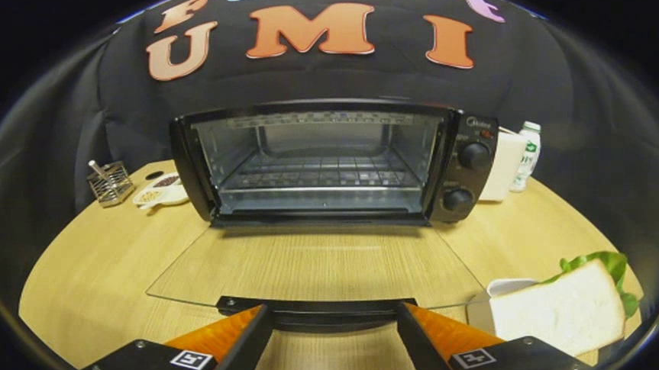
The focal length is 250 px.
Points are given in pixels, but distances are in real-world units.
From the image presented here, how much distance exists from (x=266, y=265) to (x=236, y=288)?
5.2cm

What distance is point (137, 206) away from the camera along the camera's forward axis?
0.479 meters

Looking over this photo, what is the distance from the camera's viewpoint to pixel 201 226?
388 mm

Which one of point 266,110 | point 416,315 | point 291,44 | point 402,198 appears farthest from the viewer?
point 291,44

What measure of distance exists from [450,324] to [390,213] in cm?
24.3

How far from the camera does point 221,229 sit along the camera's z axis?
0.365m

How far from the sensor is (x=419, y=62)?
26.97 inches

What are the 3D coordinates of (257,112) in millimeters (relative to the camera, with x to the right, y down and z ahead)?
(-79, -96, 263)

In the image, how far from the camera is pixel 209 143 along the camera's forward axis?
1.024 ft

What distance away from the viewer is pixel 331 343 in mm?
190

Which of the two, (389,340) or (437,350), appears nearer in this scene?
(437,350)

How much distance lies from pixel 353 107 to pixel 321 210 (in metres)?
0.168

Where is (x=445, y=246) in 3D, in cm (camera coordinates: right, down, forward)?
(16.6, 9.5, 31.9)

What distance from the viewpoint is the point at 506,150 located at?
347 millimetres

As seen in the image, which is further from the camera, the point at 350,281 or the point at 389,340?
the point at 350,281

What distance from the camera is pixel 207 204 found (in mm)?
337

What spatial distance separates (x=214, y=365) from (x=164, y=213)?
483 millimetres

